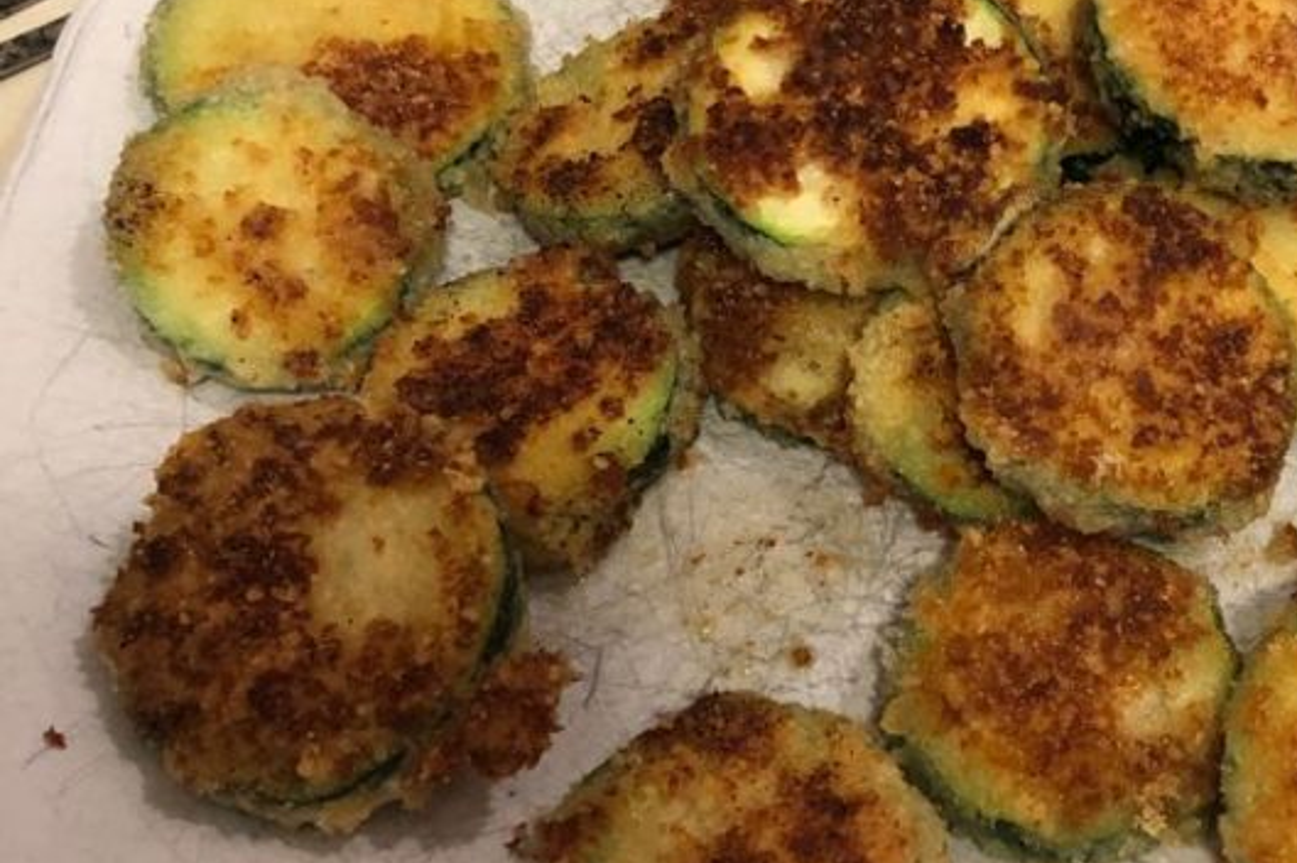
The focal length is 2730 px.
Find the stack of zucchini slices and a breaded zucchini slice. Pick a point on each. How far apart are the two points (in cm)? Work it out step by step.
Stack of zucchini slices: pixel (937, 339), depth ≈ 39.2 cm
Breaded zucchini slice: pixel (324, 619), depth ≈ 35.8 cm
Gap in the image plane ≈ 8.9 cm
Depth gap = 39.2 - 35.8 = 3.4 cm
Distance = √(gap in the image plane² + depth gap²) = √(8.9² + 3.4²) = 9.5 cm
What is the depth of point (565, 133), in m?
0.41
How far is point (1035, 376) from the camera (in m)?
0.38
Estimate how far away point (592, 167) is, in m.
0.41
